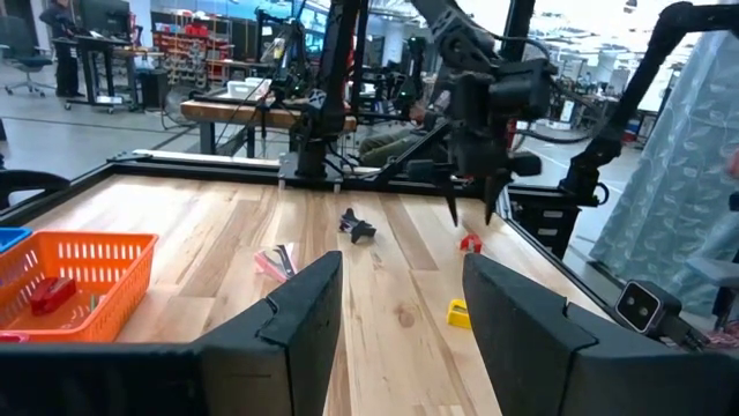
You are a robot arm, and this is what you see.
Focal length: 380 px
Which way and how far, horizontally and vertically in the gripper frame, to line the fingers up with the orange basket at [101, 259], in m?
left 0.287 m, down 0.119 m
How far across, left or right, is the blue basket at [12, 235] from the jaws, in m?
left 0.349 m
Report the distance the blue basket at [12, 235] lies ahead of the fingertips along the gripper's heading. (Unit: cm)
approximately 22.1 cm
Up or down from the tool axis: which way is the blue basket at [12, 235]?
down
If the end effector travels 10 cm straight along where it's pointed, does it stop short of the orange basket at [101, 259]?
yes
